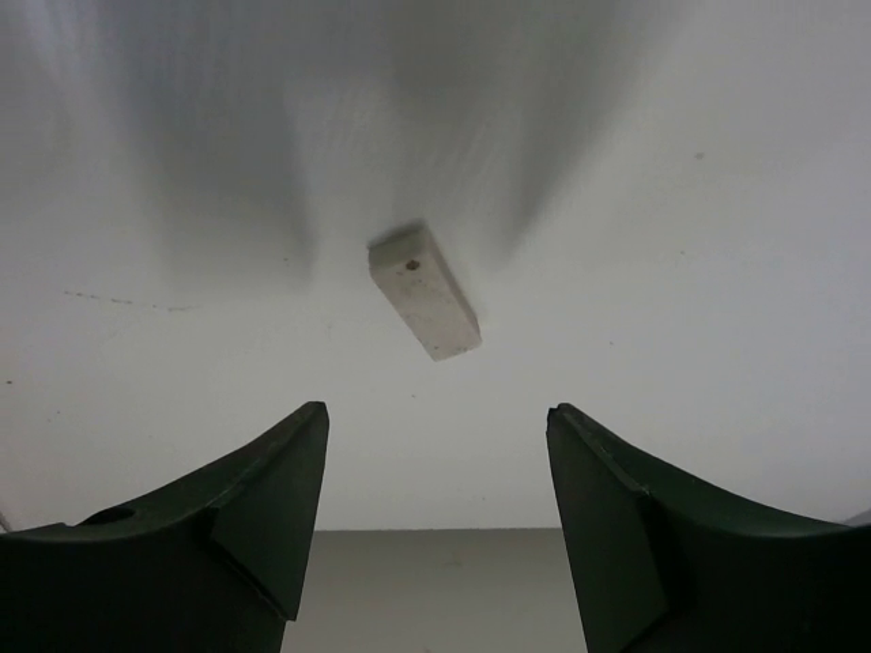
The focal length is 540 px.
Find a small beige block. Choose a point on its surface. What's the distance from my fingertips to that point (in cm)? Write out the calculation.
Where the fingertips would meet: pixel (435, 411), depth ≈ 14.9 cm
Small beige block: pixel (410, 271), depth ≈ 17.0 cm
Ahead = object depth - fingertip depth = 17.0 - 14.9 = 2.1 cm
Right of the fingertips ≈ -0.8 cm
Down from the fingertips ≈ -4.1 cm
Total distance = √(ahead² + right² + down²) = √(2.1² + (-0.8)² + (-4.1)²) = 4.7 cm
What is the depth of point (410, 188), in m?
0.16
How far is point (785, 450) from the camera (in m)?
0.37
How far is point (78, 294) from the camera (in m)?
0.17
